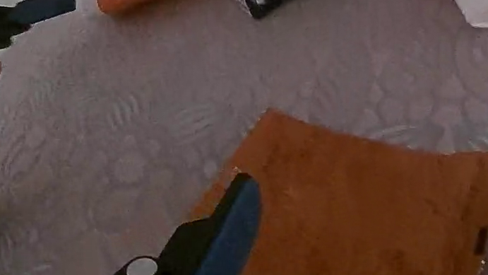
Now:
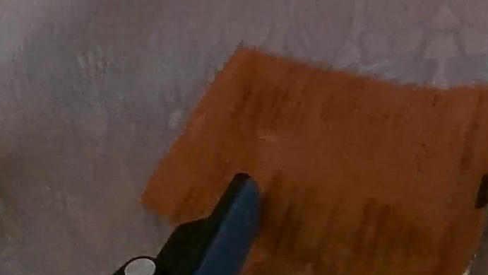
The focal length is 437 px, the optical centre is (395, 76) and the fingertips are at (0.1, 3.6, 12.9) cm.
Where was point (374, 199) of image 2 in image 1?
[387, 246]
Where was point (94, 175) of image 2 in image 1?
[132, 214]
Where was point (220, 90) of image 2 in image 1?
[251, 147]
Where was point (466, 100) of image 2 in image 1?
[468, 163]
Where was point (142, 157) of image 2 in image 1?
[179, 200]
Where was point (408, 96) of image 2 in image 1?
[418, 159]
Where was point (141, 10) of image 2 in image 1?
[176, 68]
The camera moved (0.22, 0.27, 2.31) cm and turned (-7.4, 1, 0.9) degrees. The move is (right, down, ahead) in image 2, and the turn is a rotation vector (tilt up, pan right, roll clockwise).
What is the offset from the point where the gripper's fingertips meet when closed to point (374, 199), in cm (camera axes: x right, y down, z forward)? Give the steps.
Same point in image 1: (387, 246)
Lens distortion: too large to triangulate
Estimated depth ≈ 12.2 cm
Right of the camera = (x - centre x) · depth / focal length = (374 - 395) · 12.2 / 437 = -0.6 cm
Down from the camera = (y - centre y) · depth / focal length = (199 - 76) · 12.2 / 437 = 3.4 cm
Offset = (right, down, depth) - fingertips = (-0.6, 3.4, 12.2) - (0.1, 3.6, 12.9) = (-0.7, -0.2, -0.7) cm
Would the fingertips close on that exact spot? yes
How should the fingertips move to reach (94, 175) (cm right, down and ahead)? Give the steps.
Same point in image 1: (132, 214)
Lens distortion: too large to triangulate
Estimated depth ≈ 14.0 cm
Right of the camera ≈ -12.0 cm
Down from the camera ≈ 4.0 cm
Offset = (right, down, depth) - fingertips = (-12.0, 4.0, 14.0) - (0.1, 3.6, 12.9) = (-12.1, 0.4, 1.1) cm
Would the fingertips close on that exact spot? no
